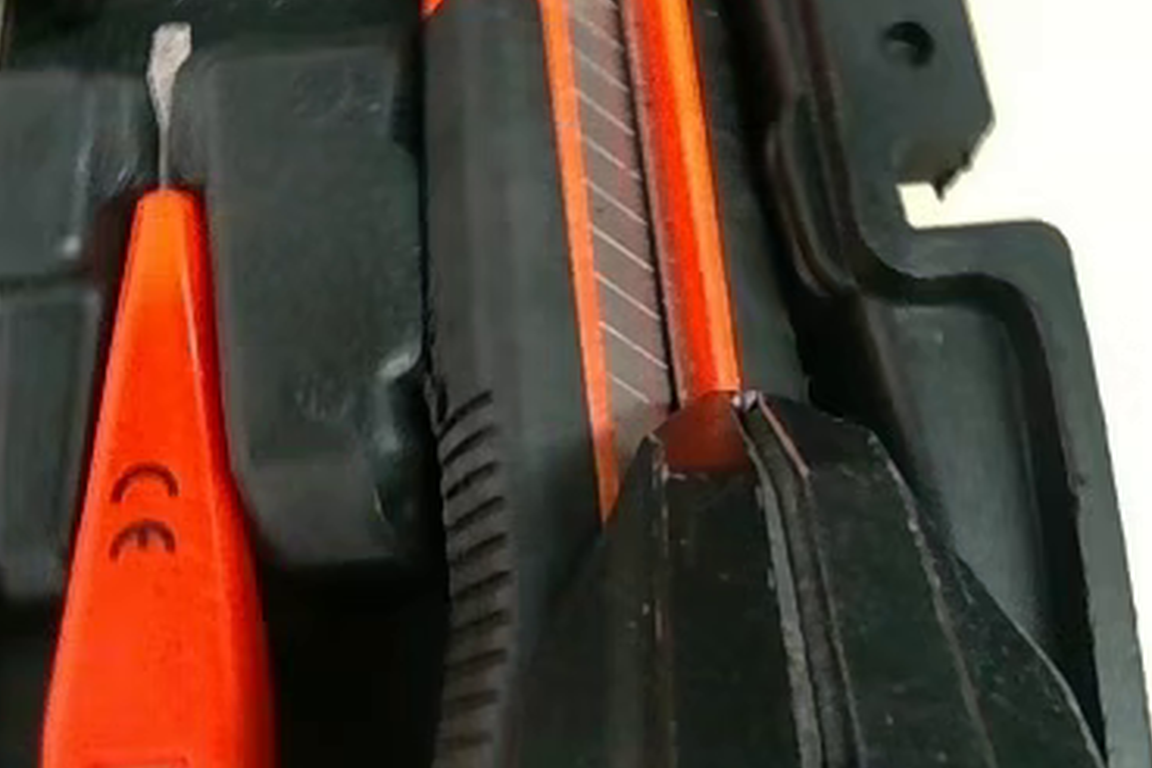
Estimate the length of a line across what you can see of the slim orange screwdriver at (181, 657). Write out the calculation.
Physical size ≈ 1.6 cm
Endpoints: (59, 652), (268, 661)
Size in the image = √((268 - 59)² + (661 - 652)²) = 209 px
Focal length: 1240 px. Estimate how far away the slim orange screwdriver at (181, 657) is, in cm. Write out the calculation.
Distance = focal length × physical size / size in the image = 1240 × 1.6 / 209 = 9.5 cm
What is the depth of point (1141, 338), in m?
0.12
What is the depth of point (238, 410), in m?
0.10
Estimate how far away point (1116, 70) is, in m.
0.13
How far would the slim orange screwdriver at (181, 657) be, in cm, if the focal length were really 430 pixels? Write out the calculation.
Distance = focal length × physical size / size in the image = 430 × 1.6 / 209 = 3.3 cm
